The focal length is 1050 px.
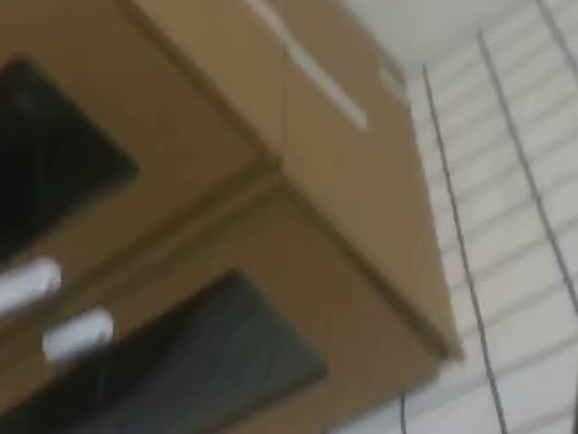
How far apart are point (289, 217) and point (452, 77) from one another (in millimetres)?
319

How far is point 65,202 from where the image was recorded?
44.6 centimetres

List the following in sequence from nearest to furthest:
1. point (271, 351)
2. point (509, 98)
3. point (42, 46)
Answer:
point (42, 46) → point (271, 351) → point (509, 98)

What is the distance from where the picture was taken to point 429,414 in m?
0.49

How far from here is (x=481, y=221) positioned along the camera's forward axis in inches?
22.66

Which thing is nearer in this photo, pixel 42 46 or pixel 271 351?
pixel 42 46

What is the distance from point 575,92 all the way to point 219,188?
26.5 centimetres

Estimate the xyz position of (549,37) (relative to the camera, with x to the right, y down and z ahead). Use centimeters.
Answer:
(16.7, -11.5, 68.4)

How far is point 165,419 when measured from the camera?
1.706 ft

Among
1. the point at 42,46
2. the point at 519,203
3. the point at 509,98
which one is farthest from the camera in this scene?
the point at 509,98

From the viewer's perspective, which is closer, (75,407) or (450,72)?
(75,407)

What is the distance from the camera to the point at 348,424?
52.1cm

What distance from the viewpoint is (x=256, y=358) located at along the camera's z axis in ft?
1.62

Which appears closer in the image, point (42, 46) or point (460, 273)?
point (42, 46)

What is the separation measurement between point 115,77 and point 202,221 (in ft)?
0.24

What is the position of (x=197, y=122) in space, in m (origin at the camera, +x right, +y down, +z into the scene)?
(-0.037, -0.039, 0.424)

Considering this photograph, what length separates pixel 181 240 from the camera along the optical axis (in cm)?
45.5

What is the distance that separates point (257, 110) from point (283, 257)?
67mm

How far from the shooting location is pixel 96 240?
45.7cm

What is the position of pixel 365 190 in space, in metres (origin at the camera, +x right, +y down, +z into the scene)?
(0.037, -0.013, 0.516)

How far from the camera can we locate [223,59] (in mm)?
441

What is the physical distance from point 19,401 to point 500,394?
230mm

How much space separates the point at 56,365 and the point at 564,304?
0.24 metres
